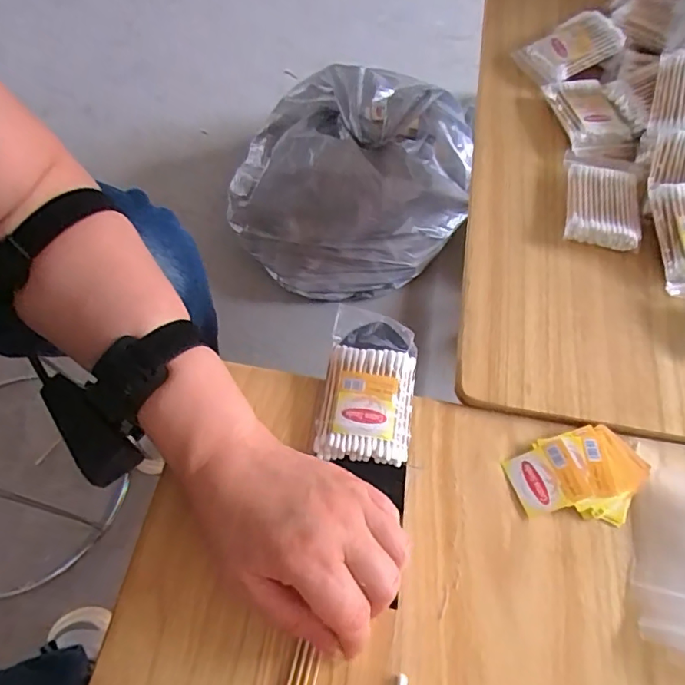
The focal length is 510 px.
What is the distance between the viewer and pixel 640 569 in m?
0.309

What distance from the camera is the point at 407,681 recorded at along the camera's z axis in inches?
11.06

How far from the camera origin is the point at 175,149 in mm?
1293

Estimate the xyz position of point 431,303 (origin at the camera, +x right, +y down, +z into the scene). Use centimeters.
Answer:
(17.5, -7.6, 100.6)

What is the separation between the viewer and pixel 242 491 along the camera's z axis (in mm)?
270

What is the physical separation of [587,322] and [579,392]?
59 mm

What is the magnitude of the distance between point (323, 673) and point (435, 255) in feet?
2.701

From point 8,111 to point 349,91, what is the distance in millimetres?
756

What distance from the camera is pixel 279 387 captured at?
35.8 centimetres

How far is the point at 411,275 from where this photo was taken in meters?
1.004

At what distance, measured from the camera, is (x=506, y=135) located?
0.466 m

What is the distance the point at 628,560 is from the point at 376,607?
0.547 ft

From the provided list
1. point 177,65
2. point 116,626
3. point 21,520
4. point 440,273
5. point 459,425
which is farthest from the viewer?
point 177,65

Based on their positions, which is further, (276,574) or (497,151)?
(497,151)

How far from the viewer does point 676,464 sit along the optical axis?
339mm

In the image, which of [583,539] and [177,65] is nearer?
[583,539]

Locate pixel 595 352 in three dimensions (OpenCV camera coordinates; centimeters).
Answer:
(18.3, 0.7, 36.8)

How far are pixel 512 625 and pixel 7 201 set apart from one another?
0.381 metres

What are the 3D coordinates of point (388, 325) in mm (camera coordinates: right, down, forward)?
(34, -12, 375)

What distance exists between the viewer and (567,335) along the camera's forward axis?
0.374m

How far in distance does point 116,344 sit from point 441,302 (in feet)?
2.548

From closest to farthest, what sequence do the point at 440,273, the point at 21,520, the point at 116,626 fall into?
the point at 116,626 → the point at 21,520 → the point at 440,273
